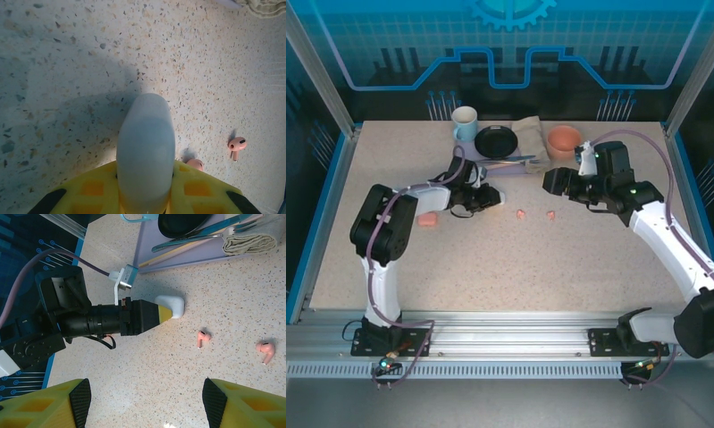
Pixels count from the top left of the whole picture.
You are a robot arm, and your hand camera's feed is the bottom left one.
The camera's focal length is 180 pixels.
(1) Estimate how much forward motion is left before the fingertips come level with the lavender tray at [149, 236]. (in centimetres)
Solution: About 44.4cm.
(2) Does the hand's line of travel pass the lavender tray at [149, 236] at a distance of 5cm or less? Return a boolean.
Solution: False
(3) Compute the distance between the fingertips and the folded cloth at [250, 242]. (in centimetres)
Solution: About 27.4cm.
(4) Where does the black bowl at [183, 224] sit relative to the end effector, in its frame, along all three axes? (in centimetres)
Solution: Right 8.4cm; up 9.7cm; forward 36.9cm.
